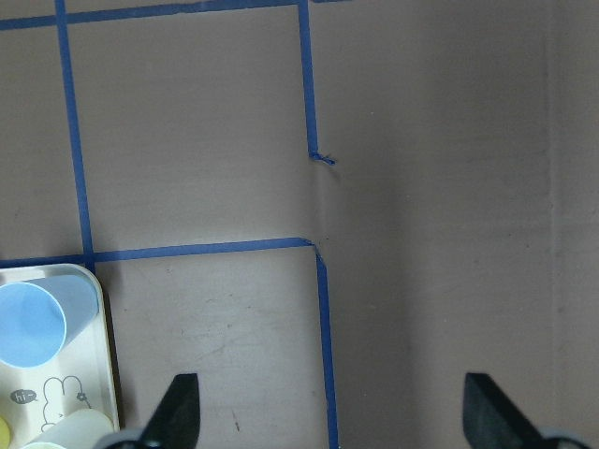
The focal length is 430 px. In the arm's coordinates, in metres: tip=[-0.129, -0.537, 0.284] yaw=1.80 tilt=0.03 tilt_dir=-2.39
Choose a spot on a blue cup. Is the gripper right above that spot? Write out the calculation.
Blue cup: pixel (44, 312)
Spot straight below the gripper: (318, 259)
Gap right in the image ≈ -0.282 m
Gap up in the image ≈ -0.051 m
Image right, in the arm's axes = (cos(yaw), sin(yaw)) = (cos(1.80), sin(1.80)) = (-0.227, 0.974)
Image up, in the arm's axes = (-sin(yaw), cos(yaw)) = (-0.974, -0.227)
Move = gap right × image right + gap up × image up = -0.282 × (-0.227, 0.974) + (-0.051) × (-0.974, -0.227) = (0.114, -0.263) m
New position = tip + move = (-0.129, -0.537) + (0.114, -0.263) = (-0.015, -0.800) m
Length of the move = √(0.114² + (-0.263)²) = 0.287 m
Lined up (within 0.02 m)? 0.287 ≥ 0.02, so no
